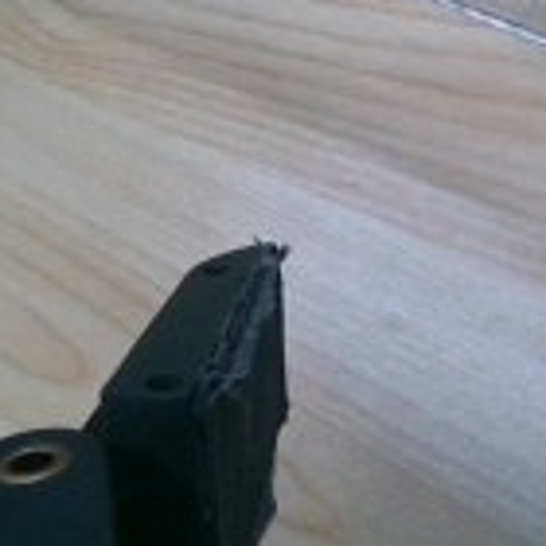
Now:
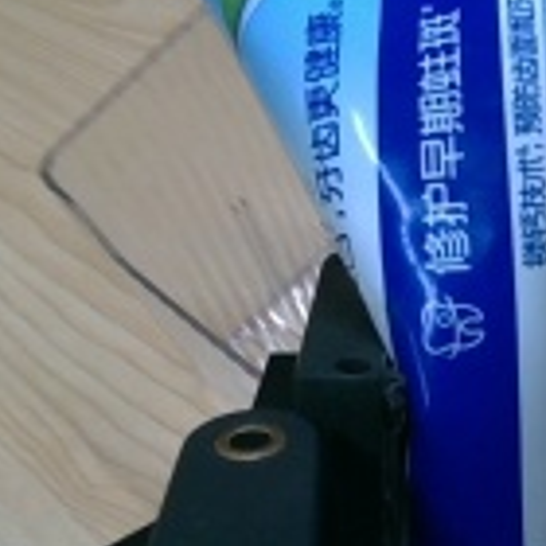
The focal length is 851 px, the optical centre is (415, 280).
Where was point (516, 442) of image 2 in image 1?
moved
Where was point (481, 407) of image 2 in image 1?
moved
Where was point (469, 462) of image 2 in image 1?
moved
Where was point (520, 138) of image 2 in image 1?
moved
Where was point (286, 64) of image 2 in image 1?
moved
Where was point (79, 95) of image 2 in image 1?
out of view
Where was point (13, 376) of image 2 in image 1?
out of view
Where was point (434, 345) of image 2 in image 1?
moved
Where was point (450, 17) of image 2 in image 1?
moved
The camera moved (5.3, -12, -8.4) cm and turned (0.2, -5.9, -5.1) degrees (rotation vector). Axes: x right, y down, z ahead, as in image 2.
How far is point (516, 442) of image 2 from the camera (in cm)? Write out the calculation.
In image 1: it moved, so can't triangulate
Depth by eye ≈ 8.0 cm
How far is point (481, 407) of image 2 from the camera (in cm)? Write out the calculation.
In image 1: it moved, so can't triangulate
Depth by eye ≈ 8.0 cm
